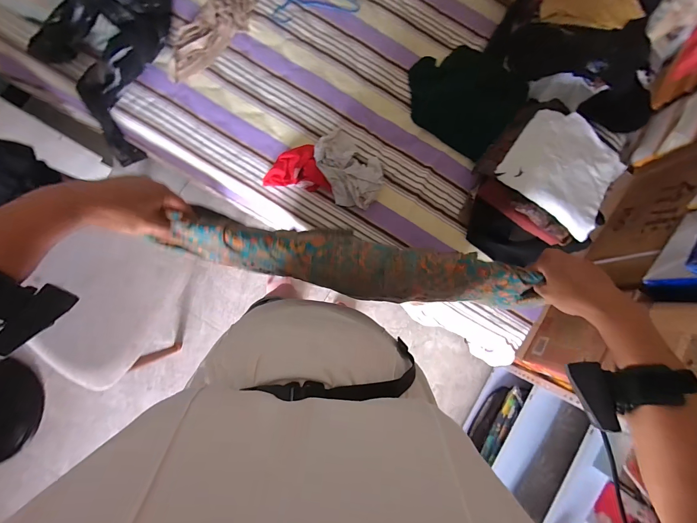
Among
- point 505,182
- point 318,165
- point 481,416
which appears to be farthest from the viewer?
point 481,416

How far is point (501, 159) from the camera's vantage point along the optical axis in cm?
81.7

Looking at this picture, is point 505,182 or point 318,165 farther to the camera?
point 318,165

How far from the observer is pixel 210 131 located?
95.8 cm

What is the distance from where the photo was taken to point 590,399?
0.332 meters

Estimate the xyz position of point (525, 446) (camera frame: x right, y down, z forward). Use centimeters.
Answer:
(57.6, 59.9, 99.8)

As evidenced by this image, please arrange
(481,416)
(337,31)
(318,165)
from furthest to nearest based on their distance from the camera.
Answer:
(481,416) → (337,31) → (318,165)

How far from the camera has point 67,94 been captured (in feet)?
3.341

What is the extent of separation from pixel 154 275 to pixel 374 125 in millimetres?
796

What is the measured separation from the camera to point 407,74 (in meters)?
0.982

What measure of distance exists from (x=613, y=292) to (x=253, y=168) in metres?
0.900

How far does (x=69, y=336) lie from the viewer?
80.2cm

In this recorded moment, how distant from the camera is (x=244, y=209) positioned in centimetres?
110.8

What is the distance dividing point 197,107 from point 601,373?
114.2 cm

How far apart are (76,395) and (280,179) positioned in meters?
1.216

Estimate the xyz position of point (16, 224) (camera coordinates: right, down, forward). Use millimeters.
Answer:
(-281, -31, 261)

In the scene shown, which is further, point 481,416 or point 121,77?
point 481,416

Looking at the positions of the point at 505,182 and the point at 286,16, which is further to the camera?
the point at 286,16

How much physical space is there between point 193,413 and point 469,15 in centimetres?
135.6

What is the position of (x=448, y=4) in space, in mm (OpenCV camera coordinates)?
(334, -855, 1025)

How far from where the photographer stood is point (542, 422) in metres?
0.989

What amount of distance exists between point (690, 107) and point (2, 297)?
1788mm

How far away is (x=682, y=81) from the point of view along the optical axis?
1141mm
